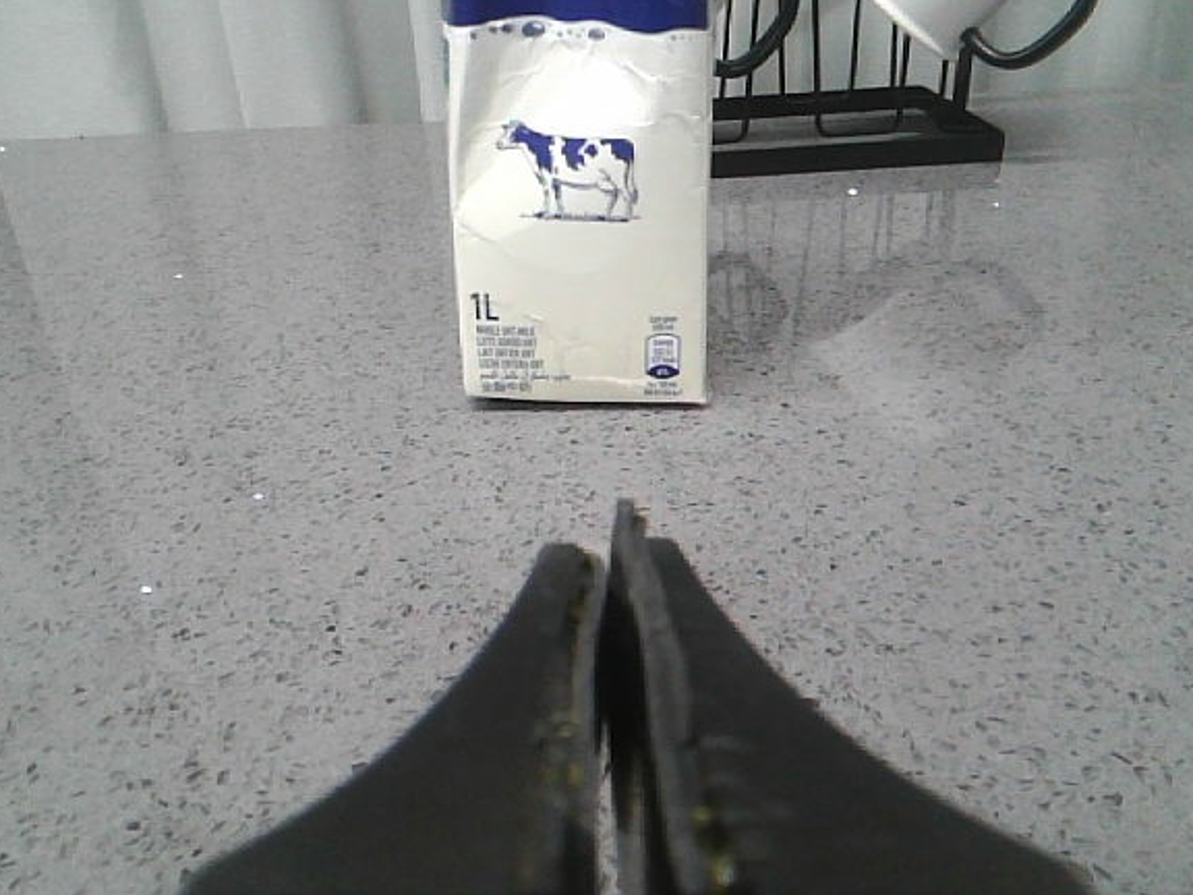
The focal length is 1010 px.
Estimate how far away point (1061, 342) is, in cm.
34.1
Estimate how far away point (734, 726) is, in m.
0.077
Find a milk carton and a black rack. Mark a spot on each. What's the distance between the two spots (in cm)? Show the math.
Milk carton: pixel (574, 23), depth ~ 26.3 cm
Black rack: pixel (887, 123), depth ~ 62.1 cm
Offset in the image plane ~ 19.2 cm
Depth offset = 62.1 - 26.3 = 35.8 cm
Straight-line distance = sqrt(offset in the image plane**2 + depth offset**2) = sqrt(19.2**2 + 35.8**2) = 40.6 cm
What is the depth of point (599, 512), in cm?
26.4
